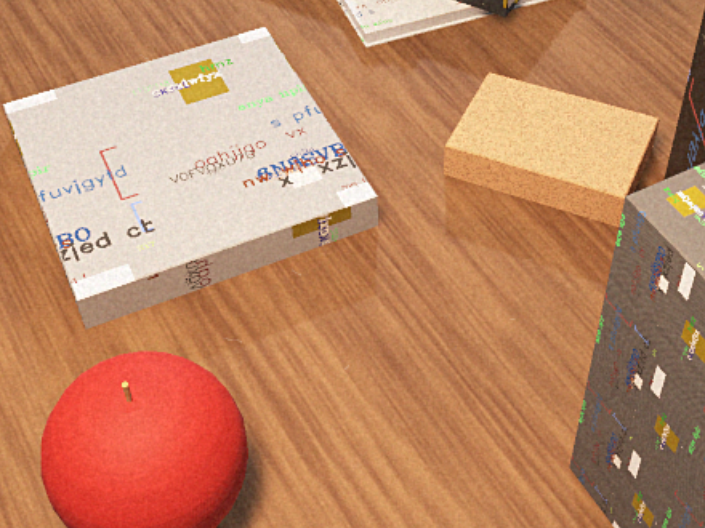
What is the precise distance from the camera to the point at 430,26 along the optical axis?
2.344 ft

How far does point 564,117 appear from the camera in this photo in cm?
62.5

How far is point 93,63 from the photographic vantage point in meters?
0.703

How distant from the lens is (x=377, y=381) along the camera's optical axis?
543mm

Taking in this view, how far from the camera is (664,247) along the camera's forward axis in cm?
37.0

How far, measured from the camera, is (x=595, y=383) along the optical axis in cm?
45.3

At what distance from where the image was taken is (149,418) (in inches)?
17.44

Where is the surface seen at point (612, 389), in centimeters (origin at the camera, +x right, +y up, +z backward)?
(9.9, -4.8, -44.2)

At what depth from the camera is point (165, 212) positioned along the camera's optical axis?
1.923 feet

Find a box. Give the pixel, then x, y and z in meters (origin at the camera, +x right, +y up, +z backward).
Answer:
[551,148], at (0.106, 0.061, -0.609)
